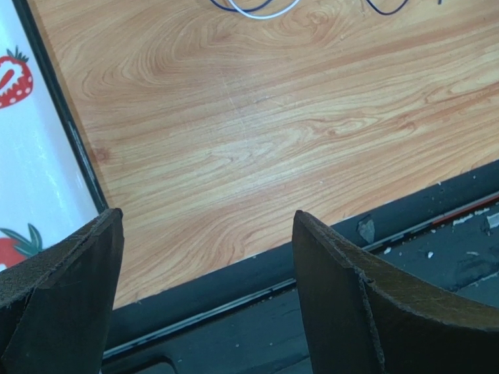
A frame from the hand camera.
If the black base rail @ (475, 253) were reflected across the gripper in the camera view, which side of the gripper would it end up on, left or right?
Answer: left
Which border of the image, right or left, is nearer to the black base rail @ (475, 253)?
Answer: right
